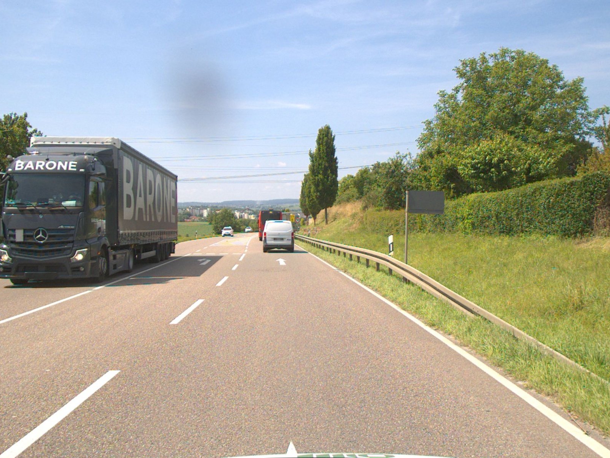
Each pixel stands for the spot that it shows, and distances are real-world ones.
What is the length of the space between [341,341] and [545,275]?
5.65 m

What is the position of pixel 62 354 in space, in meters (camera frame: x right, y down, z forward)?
(-2.91, 1.43, 7.44)

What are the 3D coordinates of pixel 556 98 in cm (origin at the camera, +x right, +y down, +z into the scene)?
(1639, -808, 3979)

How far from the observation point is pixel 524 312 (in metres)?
10.0

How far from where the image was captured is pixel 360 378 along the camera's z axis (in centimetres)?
628

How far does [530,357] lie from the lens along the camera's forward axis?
644 cm

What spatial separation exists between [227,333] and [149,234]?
15.6 metres

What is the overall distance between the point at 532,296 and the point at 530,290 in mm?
292

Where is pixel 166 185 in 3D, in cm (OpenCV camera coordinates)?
(-638, -190, 2840)

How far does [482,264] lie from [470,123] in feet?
89.3

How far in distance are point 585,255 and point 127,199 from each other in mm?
13768

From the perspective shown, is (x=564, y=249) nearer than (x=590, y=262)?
No

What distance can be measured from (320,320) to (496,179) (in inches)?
629

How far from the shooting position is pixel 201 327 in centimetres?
940

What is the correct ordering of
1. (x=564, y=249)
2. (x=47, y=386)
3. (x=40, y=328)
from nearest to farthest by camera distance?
(x=47, y=386) → (x=40, y=328) → (x=564, y=249)

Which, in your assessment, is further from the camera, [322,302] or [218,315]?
[322,302]

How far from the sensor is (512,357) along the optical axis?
6.92 m

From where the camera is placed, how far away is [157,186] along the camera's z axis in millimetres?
25800

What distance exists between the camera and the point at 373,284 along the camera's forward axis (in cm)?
1588

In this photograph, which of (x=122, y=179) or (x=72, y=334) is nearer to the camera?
(x=72, y=334)

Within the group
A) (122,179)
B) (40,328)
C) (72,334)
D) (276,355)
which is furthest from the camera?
(122,179)

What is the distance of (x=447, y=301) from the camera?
10831mm

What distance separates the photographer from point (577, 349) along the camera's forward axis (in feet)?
21.8
